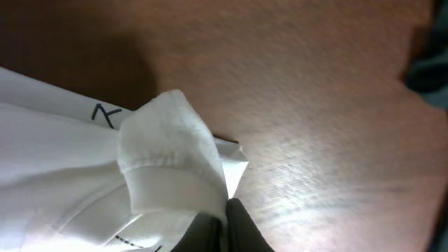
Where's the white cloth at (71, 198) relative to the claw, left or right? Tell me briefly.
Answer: Left, I think.
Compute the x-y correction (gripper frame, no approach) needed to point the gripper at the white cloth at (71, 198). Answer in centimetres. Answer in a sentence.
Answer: It's 9.1 cm left and 2.6 cm down in the gripper's frame.
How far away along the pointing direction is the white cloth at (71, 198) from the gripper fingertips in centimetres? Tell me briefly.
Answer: Close to 3.3 cm.
